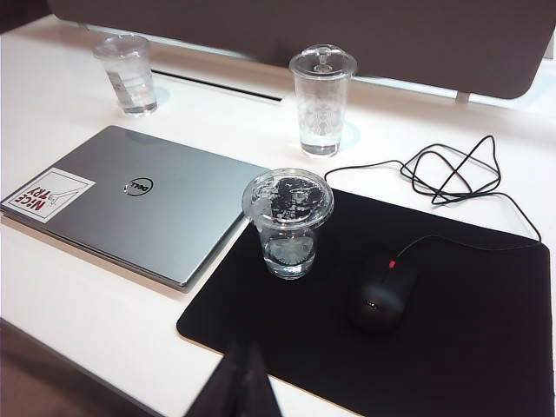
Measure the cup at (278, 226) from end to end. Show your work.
Actual size ~ 11.2 cm
Edge pixels: (265, 262), (300, 170)
Size in the image = sqrt((300 - 265)**2 + (262 - 170)**2) = 98 px
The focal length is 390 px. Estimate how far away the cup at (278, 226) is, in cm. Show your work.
Distance from the camera = focal length * actual size / size in the image = 390 * 11.2 / 98 = 44.6 cm
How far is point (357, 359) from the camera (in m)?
0.39
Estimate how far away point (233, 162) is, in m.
0.61
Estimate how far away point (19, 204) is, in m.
0.56
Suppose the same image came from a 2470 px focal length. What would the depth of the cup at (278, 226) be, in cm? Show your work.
Distance from the camera = focal length * actual size / size in the image = 2470 * 11.2 / 98 = 282.3 cm
